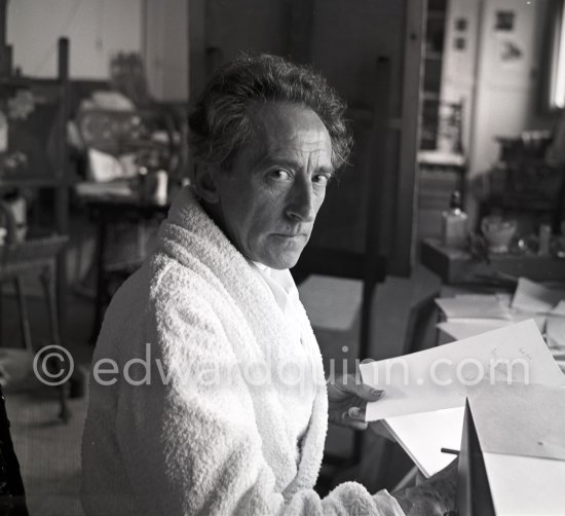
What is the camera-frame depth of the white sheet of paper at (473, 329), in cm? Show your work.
Edge pixels: (438, 332), (511, 323)
Physical size parallel to the image plane: about 10.4 cm
Apparent size = sqrt((511 - 438)^2 + (332 - 323)^2) = 74 px
Focal length: about 700 px
Depth = focal length * physical size / apparent size = 700 * 10.4 / 74 = 98.4 cm
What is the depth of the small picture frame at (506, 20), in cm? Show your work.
Edge pixels: (504, 9), (504, 31)
Physical size parallel to the image plane: about 20.0 cm
Apparent size = 31 - 9 = 22 px
Depth = focal length * physical size / apparent size = 700 * 20.0 / 22 = 636.4 cm
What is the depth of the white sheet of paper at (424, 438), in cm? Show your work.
Edge pixels: (384, 422), (463, 422)
Physical size parallel to the image plane: about 9.8 cm
Apparent size = 463 - 384 = 79 px
Depth = focal length * physical size / apparent size = 700 * 9.8 / 79 = 86.8 cm
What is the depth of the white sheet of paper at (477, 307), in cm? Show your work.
Edge pixels: (437, 307), (506, 307)
Physical size parallel to the image plane: about 10.6 cm
Apparent size = 506 - 437 = 69 px
Depth = focal length * physical size / apparent size = 700 * 10.6 / 69 = 107.5 cm
